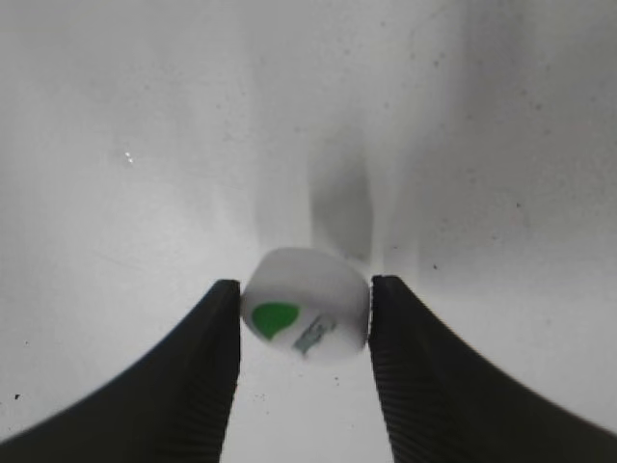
Q: Quick one: depth of the cap at (307, 313), in mm? A rough figure will do. Just the number.
A: 106
Q: The point at (338, 204) closer than the point at (360, 381)? (Y/N)
A: Y
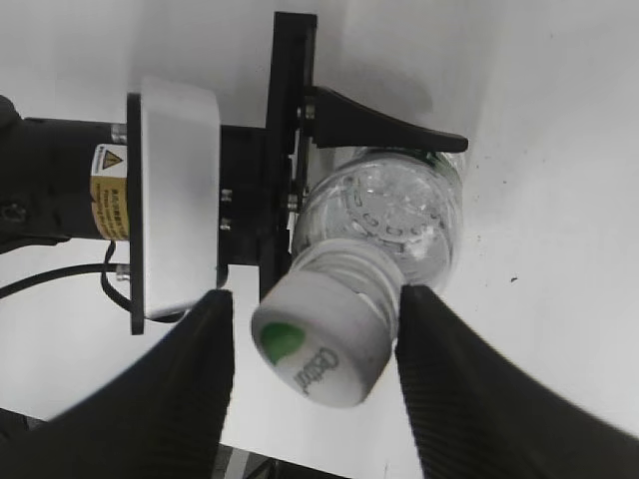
Q: Quick one: depth of the cap at (320, 343), in mm? A rough figure will do. Just the number.
A: 107
Q: The point at (414, 64) closer than the point at (491, 429)? (Y/N)
A: N
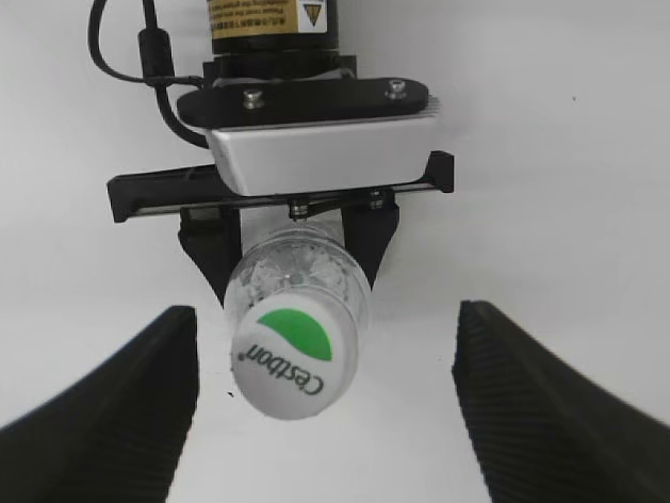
Q: Quick one: depth of the white cap at (296, 358), in mm? A rough figure will do. Just the number.
A: 138
Q: The point at (158, 463) closer than the point at (497, 286)? (Y/N)
A: Y
